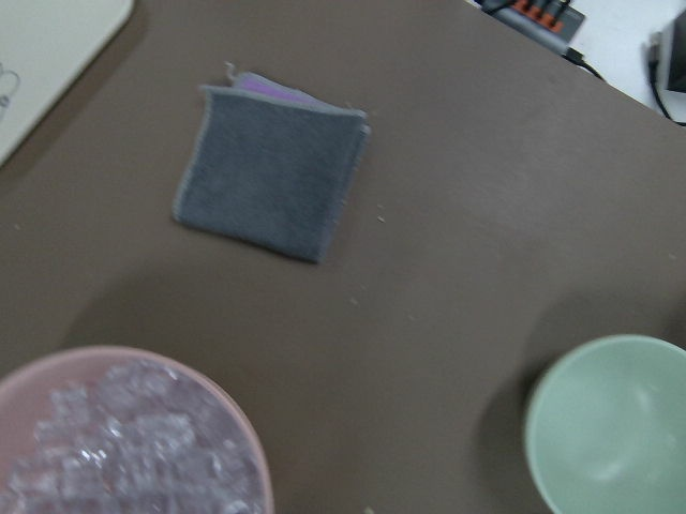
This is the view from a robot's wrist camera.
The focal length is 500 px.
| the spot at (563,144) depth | 394 mm |
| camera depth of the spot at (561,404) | 359 mm |
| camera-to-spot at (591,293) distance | 380 mm |
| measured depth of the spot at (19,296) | 391 mm |
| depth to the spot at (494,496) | 365 mm |
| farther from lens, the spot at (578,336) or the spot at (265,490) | The spot at (578,336) |
